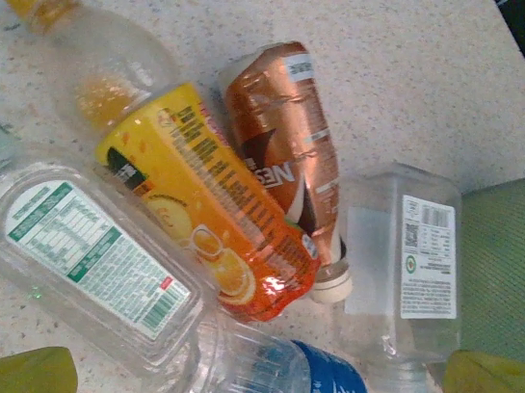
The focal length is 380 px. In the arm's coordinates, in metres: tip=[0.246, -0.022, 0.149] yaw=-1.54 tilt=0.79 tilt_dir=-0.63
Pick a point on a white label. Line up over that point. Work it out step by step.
White label: pixel (55, 223)
Spot straight below the gripper: (160, 329)
Error right in the image ≈ -0.043 m
Error up in the image ≈ 0.043 m
Image right, in the arm's axes = (cos(yaw), sin(yaw)) = (cos(-1.54), sin(-1.54)) = (0.031, -1.000)
Image up, in the arm's axes = (-sin(yaw), cos(yaw)) = (1.000, 0.031)
Move = error right × image right + error up × image up = -0.043 × (0.031, -1.000) + 0.043 × (1.000, 0.031) = (0.042, 0.044) m
Target = tip + move = (0.246, -0.022) + (0.042, 0.044) = (0.288, 0.022) m
Length of the move = √(0.042² + 0.044²) = 0.061 m
Already lined up (within 0.02 m)? 0.061 ≥ 0.02, so no
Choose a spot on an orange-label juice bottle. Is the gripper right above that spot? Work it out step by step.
Orange-label juice bottle: pixel (167, 151)
Spot straight below the gripper: (160, 329)
Error right in the image ≈ 0.000 m
Error up in the image ≈ 0.080 m
Image right, in the arm's axes = (cos(yaw), sin(yaw)) = (cos(-1.54), sin(-1.54)) = (0.031, -1.000)
Image up, in the arm's axes = (-sin(yaw), cos(yaw)) = (1.000, 0.031)
Move = error right × image right + error up × image up = 0.000 × (0.031, -1.000) + 0.080 × (1.000, 0.031) = (0.080, 0.002) m
Target = tip + move = (0.246, -0.022) + (0.080, 0.002) = (0.326, -0.020) m
Length of the move = √(0.080² + 0.002²) = 0.080 m
Lined up (within 0.02 m)? 0.080 ≥ 0.02, so no
